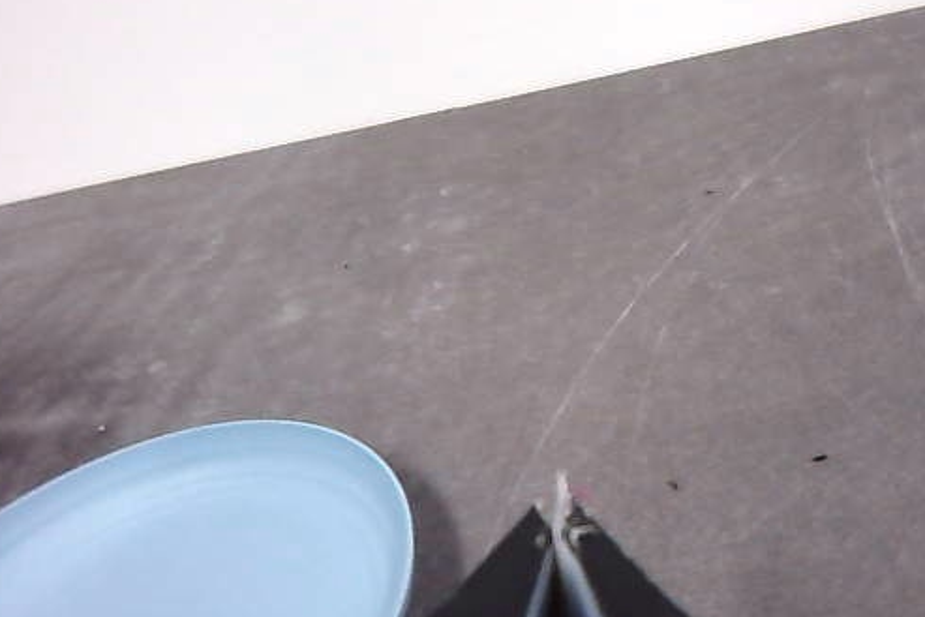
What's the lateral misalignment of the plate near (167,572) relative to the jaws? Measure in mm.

Left 144mm

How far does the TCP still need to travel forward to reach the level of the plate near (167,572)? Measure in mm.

150mm

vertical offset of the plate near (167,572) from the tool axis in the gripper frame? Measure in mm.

Down 115mm

